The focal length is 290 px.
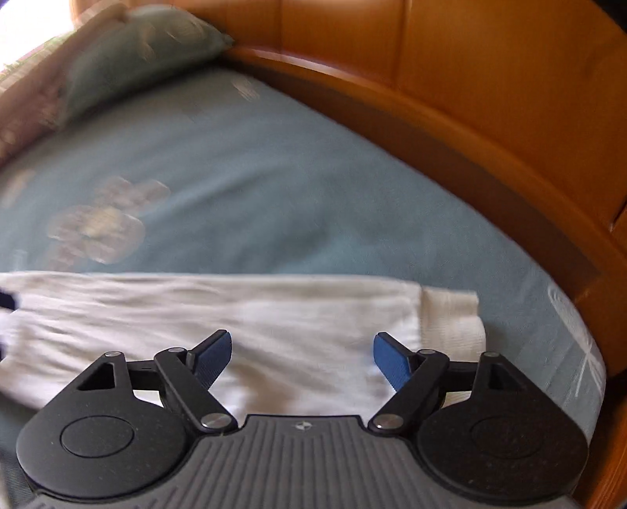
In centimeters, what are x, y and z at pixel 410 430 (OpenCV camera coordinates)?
(2.3, 3.6, 5.5)

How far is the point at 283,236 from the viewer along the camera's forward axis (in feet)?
0.716

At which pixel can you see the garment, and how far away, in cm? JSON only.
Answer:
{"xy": [255, 313], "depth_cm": 17.5}

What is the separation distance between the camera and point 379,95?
25.5 centimetres

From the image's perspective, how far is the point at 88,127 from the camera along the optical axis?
17.05 inches

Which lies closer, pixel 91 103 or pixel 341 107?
pixel 341 107

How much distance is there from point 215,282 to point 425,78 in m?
0.278

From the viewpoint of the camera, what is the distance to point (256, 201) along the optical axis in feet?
0.805

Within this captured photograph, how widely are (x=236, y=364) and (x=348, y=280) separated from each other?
8.6 centimetres

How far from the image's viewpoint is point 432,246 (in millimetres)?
207

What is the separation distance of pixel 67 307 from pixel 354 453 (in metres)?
0.249

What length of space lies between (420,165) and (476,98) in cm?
9.4

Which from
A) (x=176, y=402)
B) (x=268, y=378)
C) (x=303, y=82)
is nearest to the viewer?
(x=176, y=402)

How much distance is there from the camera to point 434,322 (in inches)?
6.06

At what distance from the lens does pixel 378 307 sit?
171mm

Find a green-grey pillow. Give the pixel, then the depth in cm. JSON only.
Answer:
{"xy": [136, 47], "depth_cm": 42.4}

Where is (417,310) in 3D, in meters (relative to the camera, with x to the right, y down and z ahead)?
(0.066, 0.025, 0.164)

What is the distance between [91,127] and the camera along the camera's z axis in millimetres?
430

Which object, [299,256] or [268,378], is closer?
[268,378]
